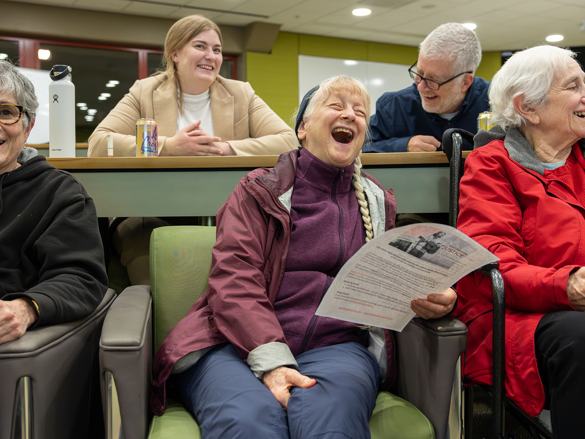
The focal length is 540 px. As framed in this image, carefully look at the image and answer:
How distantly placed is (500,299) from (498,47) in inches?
357

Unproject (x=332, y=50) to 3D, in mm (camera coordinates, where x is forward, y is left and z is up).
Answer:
(8747, -651, 2743)

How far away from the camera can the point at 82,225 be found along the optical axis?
4.79 ft

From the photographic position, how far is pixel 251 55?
8.04m

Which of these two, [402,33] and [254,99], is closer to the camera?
[254,99]

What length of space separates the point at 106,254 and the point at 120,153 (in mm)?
403

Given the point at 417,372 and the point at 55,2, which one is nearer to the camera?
the point at 417,372

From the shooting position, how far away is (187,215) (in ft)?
6.31

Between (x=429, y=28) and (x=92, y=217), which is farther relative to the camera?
(x=429, y=28)

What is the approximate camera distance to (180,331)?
4.54ft

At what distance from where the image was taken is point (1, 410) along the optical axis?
42.8 inches

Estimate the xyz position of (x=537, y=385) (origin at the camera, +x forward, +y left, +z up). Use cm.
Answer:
(128, -58, -39)

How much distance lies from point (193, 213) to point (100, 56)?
6556 mm

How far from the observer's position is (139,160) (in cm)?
187

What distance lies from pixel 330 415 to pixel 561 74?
1254 millimetres

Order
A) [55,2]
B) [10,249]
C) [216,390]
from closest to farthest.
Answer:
[216,390], [10,249], [55,2]

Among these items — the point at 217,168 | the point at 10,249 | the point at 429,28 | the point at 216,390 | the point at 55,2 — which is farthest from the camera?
the point at 429,28

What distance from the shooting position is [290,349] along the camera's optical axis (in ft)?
4.68

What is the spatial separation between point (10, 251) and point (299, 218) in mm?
795

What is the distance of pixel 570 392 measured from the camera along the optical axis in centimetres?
121

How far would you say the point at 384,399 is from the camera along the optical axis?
1.35 metres

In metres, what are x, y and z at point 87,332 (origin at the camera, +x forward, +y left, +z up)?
(1.32, 0.50, -0.28)

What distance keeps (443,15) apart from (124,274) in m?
6.75
